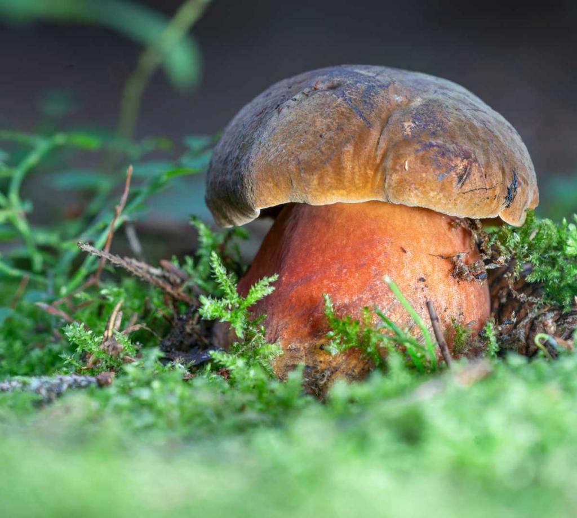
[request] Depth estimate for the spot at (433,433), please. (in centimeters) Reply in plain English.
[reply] Estimated at 16.5 centimeters.
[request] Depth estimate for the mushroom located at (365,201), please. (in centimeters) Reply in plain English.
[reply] Estimated at 25.5 centimeters.
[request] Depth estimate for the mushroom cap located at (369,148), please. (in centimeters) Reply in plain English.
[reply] Estimated at 23.1 centimeters.
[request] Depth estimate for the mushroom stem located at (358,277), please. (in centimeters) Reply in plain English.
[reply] Estimated at 25.0 centimeters.
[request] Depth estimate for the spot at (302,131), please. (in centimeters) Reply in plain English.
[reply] Estimated at 23.7 centimeters.
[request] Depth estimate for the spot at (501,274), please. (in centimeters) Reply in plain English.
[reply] Estimated at 27.7 centimeters.
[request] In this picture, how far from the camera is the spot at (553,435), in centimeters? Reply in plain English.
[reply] Somewhere near 16.8 centimeters.
